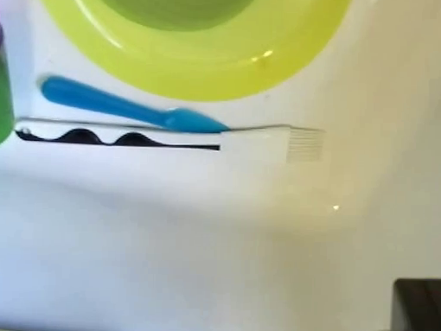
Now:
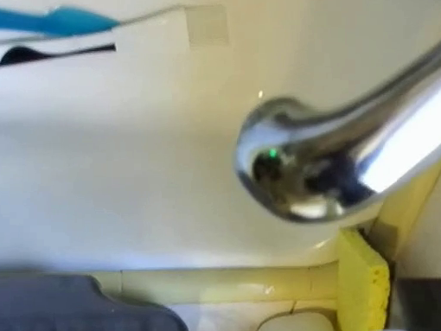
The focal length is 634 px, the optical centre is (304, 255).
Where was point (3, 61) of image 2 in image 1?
[117, 142]
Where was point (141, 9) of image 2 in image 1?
[251, 122]
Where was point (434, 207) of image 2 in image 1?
out of view
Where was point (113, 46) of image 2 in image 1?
[218, 146]
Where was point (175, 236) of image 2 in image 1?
[237, 329]
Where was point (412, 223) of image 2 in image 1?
out of view
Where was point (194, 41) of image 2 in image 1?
[290, 153]
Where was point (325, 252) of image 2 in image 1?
out of view
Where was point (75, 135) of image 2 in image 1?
[163, 212]
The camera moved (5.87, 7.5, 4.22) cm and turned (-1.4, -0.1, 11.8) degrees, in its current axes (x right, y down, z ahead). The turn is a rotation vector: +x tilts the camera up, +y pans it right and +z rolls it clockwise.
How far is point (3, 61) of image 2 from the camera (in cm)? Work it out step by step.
Match in image 1: (117, 142)
Lens distortion: small
Corrected for the turn = (117, 142) rotated by (1.4, 0.1, -11.8) degrees = (97, 167)
Disparity in y = 167 - 61 = 106 px
Pixels from centre = 167 - 255 = -88 px
Depth = (focal length * move down - pixels from centre * move ahead) / disparity = (634 * 7.5 - (-88) * 4.22) / 106 = (4755 - (-371.36)) / 106 = 5126.36 / 106 = 48.4 cm
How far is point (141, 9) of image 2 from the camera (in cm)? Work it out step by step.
Match in image 1: (251, 122)
Lens distortion: small
Corrected for the turn = (251, 122) rotated by (1.4, 0.1, -11.8) degrees = (224, 120)
Disparity in y = 120 - 9 = 111 px
Pixels from centre = 120 - 255 = -135 px
Depth = (focal length * move down - pixels from centre * move ahead) / disparity = (634 * 7.5 - (-135) * 4.22) / 111 = (4755 - (-569.7)) / 111 = 5324.7 / 111 = 48.0 cm
